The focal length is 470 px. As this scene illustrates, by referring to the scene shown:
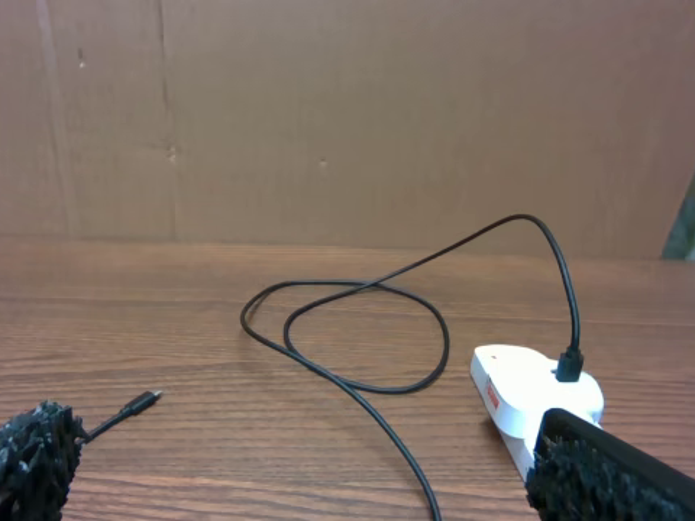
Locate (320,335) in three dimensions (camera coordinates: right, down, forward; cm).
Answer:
(-2.6, 7.1, 44.7)

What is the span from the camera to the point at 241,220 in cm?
61.3

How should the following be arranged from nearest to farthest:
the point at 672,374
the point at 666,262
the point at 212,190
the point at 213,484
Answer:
the point at 213,484
the point at 672,374
the point at 212,190
the point at 666,262

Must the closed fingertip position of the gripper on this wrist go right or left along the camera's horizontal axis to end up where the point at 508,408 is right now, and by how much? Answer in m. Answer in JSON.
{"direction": "right", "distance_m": 0.111}

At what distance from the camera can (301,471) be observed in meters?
0.305

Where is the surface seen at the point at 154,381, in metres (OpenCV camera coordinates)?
(-0.158, 0.099, 0.370)

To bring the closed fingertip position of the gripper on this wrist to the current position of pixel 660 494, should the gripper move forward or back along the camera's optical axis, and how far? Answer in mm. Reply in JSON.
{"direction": "back", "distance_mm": 28}

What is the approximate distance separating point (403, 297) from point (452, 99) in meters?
0.243

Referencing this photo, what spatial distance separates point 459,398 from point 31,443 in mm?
347

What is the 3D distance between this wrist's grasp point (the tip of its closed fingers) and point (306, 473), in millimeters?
235

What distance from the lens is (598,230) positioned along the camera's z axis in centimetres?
64.8

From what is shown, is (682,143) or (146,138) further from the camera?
(682,143)

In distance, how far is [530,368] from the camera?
341mm

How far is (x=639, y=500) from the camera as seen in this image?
0.232 feet

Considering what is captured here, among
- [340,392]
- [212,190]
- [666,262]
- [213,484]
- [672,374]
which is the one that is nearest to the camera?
[213,484]

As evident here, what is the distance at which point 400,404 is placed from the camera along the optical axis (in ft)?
1.210

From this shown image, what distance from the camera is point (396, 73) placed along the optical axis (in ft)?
1.798

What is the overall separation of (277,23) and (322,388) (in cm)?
39.8

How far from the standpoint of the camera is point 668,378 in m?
0.425

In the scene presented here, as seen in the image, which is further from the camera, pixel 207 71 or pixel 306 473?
pixel 207 71

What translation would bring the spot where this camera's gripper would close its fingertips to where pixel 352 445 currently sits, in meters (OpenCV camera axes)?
(0.011, 0.095, 0.234)

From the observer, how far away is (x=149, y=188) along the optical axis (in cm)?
58.8

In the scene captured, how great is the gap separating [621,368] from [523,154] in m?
0.282

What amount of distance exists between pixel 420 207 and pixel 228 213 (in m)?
0.252

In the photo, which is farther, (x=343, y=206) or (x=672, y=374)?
(x=343, y=206)

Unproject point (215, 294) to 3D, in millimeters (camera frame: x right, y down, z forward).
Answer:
(-145, 37, 501)

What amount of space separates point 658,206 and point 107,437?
68.2 cm
